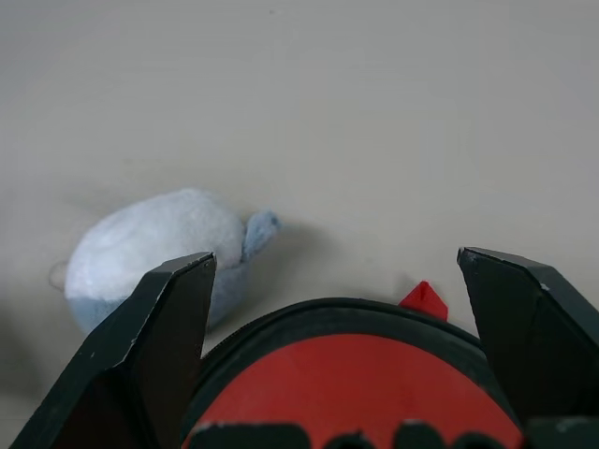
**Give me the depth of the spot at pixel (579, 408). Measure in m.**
0.061 m.

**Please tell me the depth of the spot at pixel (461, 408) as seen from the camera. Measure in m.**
0.153 m.

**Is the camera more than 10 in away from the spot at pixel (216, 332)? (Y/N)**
N.

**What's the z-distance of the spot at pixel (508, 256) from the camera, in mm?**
86 mm.

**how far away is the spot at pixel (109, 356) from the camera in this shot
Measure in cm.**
5.8 cm.

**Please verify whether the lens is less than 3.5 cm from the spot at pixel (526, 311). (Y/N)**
N.

